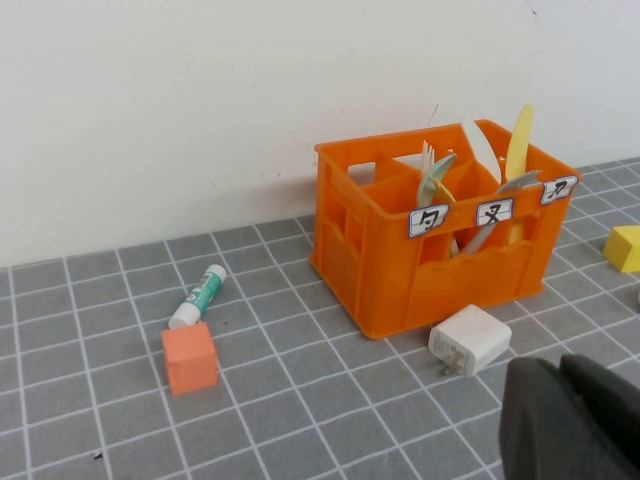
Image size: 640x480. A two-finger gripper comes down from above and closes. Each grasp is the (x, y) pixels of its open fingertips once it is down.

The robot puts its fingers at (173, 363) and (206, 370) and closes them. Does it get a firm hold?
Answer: No

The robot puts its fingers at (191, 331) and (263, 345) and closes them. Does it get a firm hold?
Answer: No

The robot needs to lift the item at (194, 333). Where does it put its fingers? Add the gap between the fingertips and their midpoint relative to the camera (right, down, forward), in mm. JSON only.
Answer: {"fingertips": [[153, 374], [226, 358]], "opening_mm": 58, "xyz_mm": [-102, 96, 490]}

